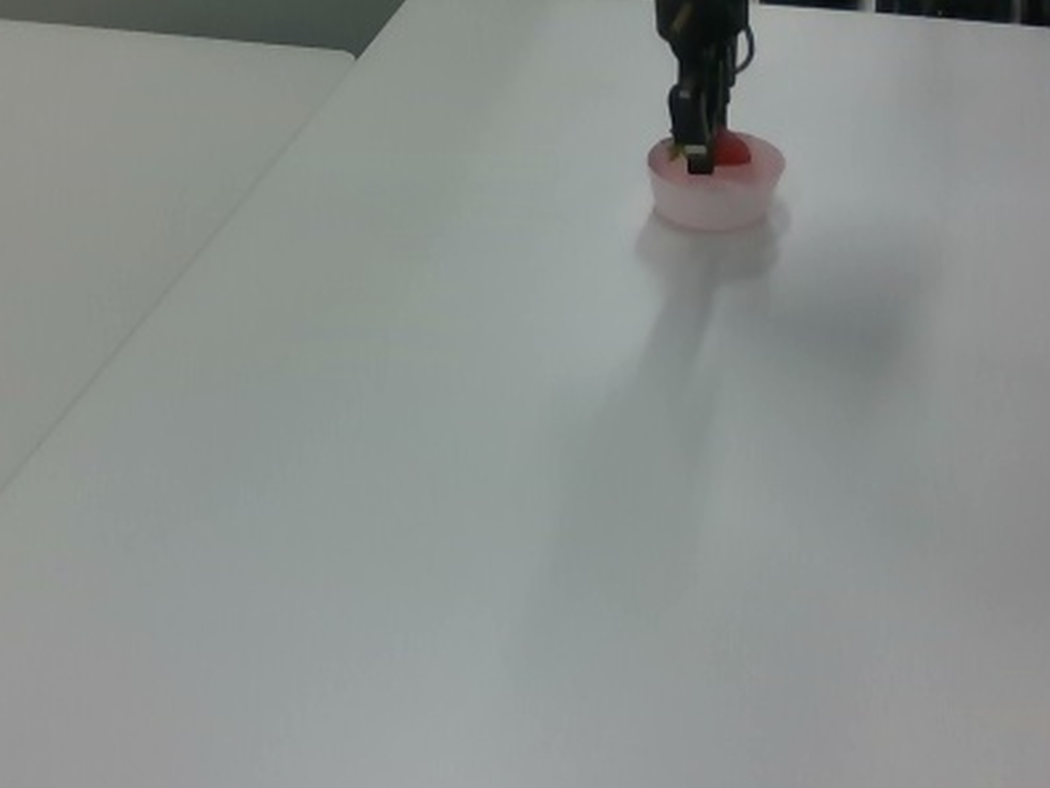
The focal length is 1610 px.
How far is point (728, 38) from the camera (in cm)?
130.5
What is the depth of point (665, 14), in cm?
130.7
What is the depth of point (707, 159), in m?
1.380
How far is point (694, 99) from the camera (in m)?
1.308
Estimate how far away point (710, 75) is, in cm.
133.2
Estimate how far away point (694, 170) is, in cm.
138.6
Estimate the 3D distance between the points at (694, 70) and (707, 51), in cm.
1.8
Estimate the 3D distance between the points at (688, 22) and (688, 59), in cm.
3.3
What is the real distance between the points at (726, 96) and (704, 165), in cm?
6.7
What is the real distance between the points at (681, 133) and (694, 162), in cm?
4.7
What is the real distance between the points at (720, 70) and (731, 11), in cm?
5.5
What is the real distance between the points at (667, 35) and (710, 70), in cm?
4.7
